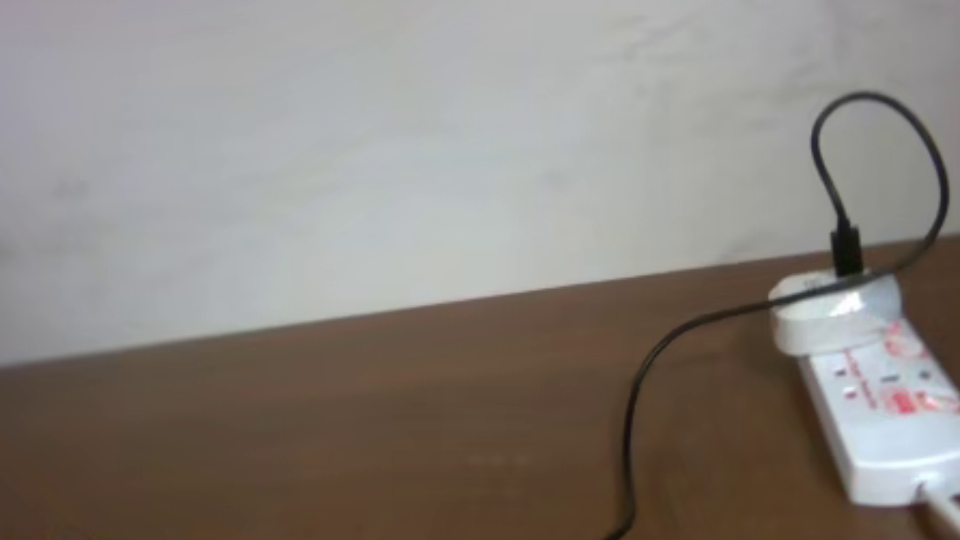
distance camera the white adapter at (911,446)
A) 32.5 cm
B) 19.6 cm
A
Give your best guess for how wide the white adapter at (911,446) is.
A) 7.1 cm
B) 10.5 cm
A
